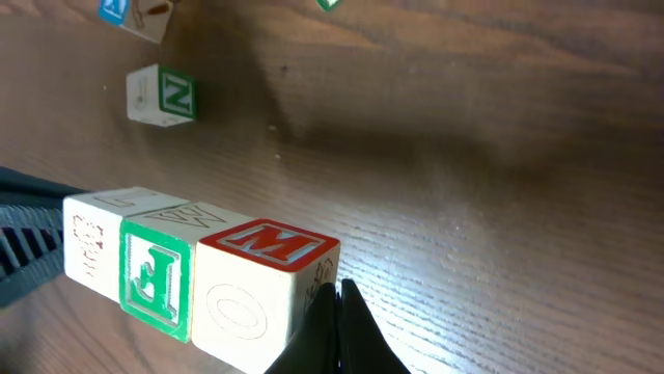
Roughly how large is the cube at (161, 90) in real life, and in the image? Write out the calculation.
Actual size ≈ 3.9 cm
Opposite edges: (161, 67), (161, 126)
Apparent size = 126 - 67 = 59 px
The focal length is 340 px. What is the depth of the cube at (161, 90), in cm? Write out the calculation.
Depth = focal length · actual size / apparent size = 340 · 3.9 / 59 = 22.5 cm
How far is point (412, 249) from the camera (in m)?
0.165
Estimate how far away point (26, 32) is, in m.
0.328
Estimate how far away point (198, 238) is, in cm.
9.4
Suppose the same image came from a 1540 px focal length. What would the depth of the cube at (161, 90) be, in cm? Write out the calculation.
Depth = focal length · actual size / apparent size = 1540 · 3.9 / 59 = 101.8 cm
